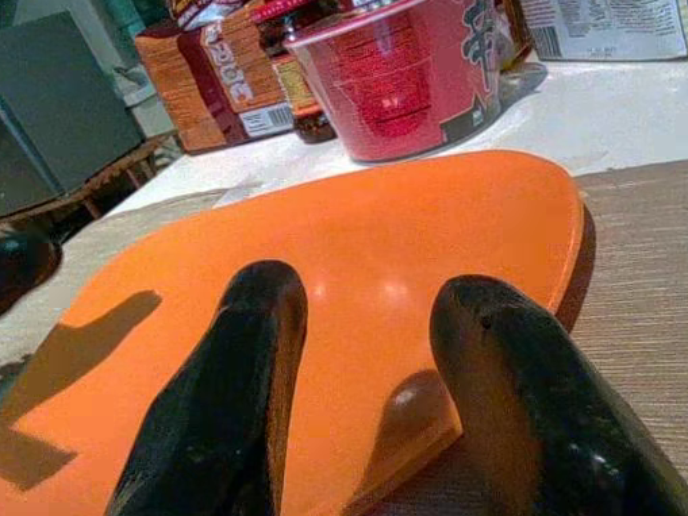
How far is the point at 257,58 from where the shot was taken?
458 millimetres

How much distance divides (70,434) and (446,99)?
244 millimetres

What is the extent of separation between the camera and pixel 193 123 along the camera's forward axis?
0.527 meters

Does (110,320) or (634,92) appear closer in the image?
(110,320)

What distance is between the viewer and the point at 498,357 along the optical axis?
0.244 feet

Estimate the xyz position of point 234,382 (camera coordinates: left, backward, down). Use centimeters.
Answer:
(1.3, -6.6, 1.5)

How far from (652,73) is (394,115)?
0.142 metres

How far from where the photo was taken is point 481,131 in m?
0.322

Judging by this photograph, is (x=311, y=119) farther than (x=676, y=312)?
Yes

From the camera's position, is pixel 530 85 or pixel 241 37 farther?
pixel 241 37

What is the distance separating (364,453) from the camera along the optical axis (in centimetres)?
13.8

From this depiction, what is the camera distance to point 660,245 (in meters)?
0.167

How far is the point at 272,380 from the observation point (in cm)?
6.9

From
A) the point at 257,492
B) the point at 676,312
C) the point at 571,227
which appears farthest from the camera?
the point at 571,227

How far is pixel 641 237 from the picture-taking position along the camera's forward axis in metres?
0.174

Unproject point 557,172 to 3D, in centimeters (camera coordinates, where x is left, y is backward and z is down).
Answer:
(-8.2, -21.1, -3.3)

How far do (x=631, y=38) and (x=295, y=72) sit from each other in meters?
0.220

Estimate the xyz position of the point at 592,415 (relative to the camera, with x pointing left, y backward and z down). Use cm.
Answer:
(-2.9, -6.3, 1.8)

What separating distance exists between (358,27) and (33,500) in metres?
0.248

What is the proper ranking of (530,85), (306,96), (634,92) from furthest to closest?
(306,96)
(530,85)
(634,92)

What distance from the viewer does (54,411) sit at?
0.200 m

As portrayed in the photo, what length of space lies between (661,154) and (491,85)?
0.402 feet

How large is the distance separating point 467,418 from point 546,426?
0.036 metres
